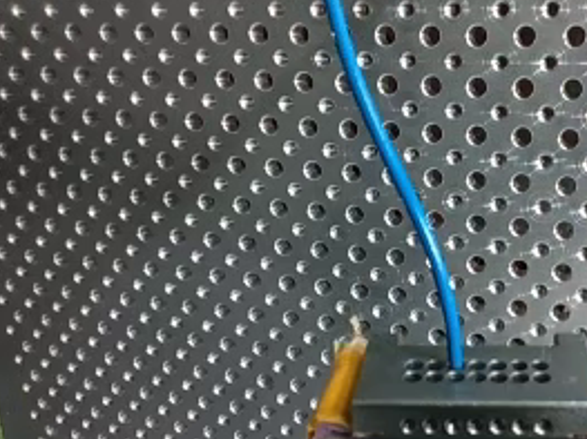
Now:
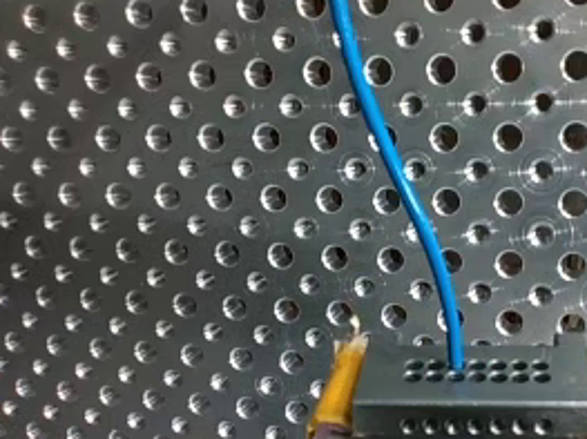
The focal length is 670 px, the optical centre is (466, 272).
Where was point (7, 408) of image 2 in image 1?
[149, 350]
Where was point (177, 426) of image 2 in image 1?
[276, 368]
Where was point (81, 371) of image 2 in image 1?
[207, 325]
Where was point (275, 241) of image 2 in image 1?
[354, 243]
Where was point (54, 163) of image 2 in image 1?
[196, 180]
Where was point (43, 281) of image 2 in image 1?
[183, 261]
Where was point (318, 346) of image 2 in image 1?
[381, 317]
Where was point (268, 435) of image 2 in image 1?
hidden
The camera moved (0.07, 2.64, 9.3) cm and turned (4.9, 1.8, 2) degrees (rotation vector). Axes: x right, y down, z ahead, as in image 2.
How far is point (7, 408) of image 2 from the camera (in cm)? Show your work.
Same point in image 1: (149, 350)
Lens distortion: small
With the camera's turn undone = (149, 350) rotated by (-4.9, -1.8, -2) degrees = (122, 422)
Shift in x = 122 - 7 = 115 px
Pixels from centre = 122 - 466 = -344 px
Depth = (focal length * move right - pixels from centre * move ahead) / shift = (670 * 0.07 - (-344) * 9.3) / 115 = (46.9 - (-3199.2)) / 115 = 3246.1 / 115 = 28.2 cm
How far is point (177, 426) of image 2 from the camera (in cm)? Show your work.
Same point in image 1: (276, 368)
Lens distortion: small
With the camera's turn undone = (276, 368) rotated by (-4.9, -1.8, -2) degrees = (254, 436)
Shift in x = 254 - 177 = 77 px
Pixels from centre = 254 - 466 = -212 px
Depth = (focal length * move right - pixels from centre * move ahead) / shift = (670 * 0.07 - (-212) * 9.3) / 77 = (46.9 - (-1971.6)) / 77 = 2018.5 / 77 = 26.2 cm
